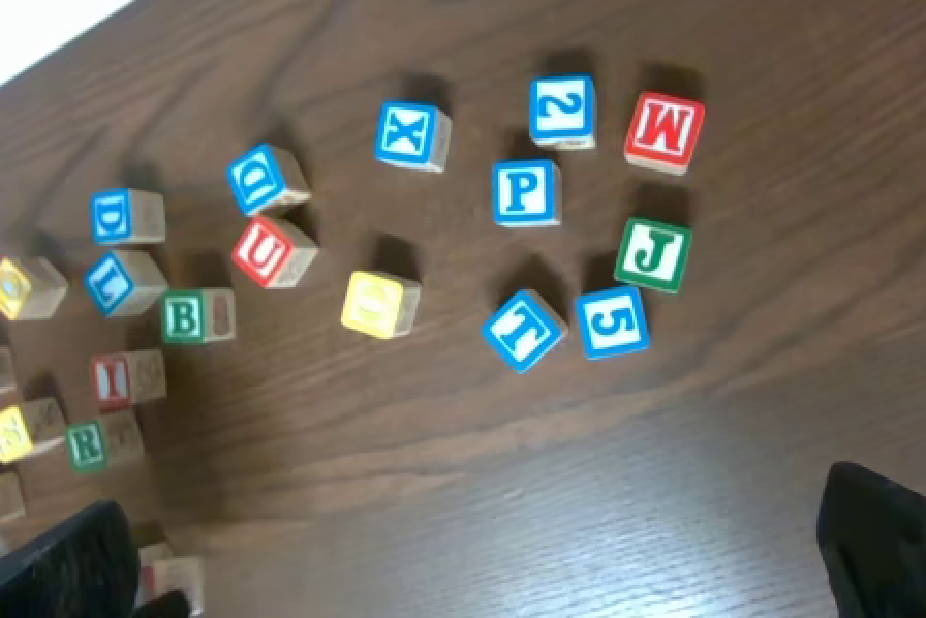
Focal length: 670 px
the green block at (658, 242) offset from the fingertips along pointing direction ... 22.3 centimetres.
remaining stroke from the fingertips to the cube at (125, 282) ... 29.4 centimetres.
the green block at (658, 242) L/R of the fingertips ... Right.
gripper advance to level with the yellow block at (373, 302) ... 24.8 centimetres.
sideways alignment to the yellow block at (373, 302) ... Left 4.6 centimetres.
